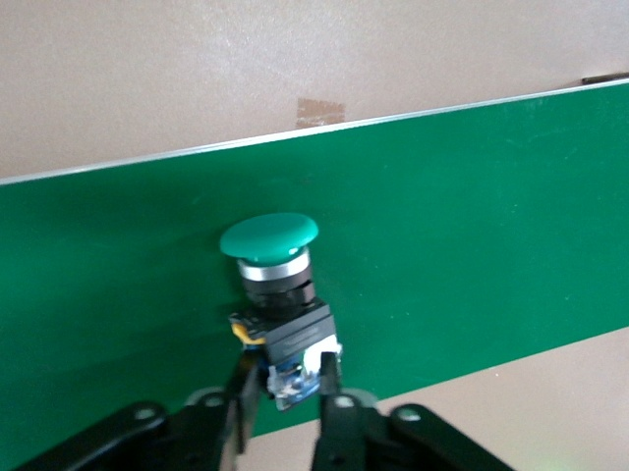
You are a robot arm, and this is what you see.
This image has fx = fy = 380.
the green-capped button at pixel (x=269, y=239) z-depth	14.6cm
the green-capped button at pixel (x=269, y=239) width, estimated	3.7cm
